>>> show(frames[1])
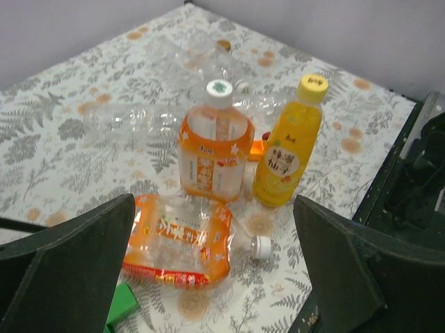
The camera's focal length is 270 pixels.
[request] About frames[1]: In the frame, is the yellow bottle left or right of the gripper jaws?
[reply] Right
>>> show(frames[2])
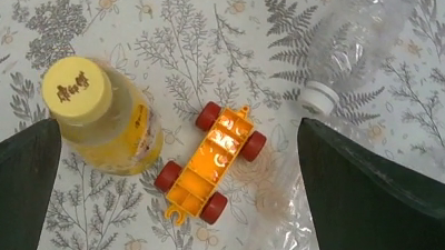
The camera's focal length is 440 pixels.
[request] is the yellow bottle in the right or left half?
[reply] Left
